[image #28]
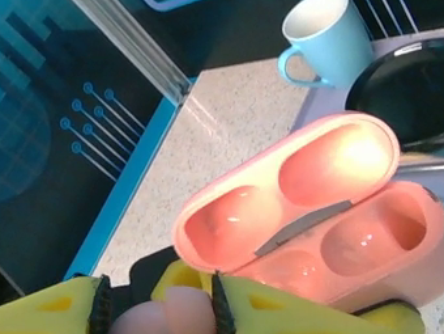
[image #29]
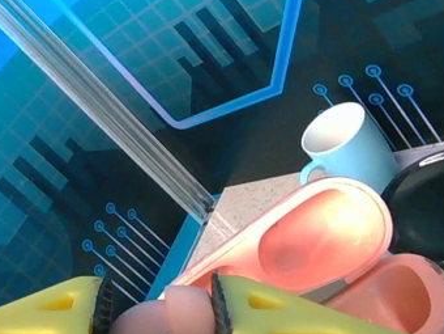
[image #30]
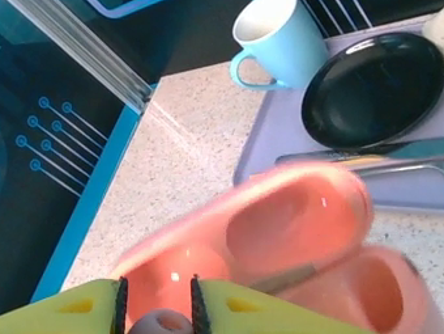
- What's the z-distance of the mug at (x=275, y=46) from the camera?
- It's roughly 56.7 centimetres from the lens.
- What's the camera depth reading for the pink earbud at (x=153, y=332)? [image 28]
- 8.9 centimetres from the camera.
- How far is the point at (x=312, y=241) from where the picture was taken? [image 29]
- 11.9 centimetres from the camera.
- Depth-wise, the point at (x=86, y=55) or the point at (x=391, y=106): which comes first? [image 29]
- That would be the point at (x=391, y=106).
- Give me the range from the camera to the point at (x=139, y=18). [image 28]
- 84.1 centimetres from the camera.
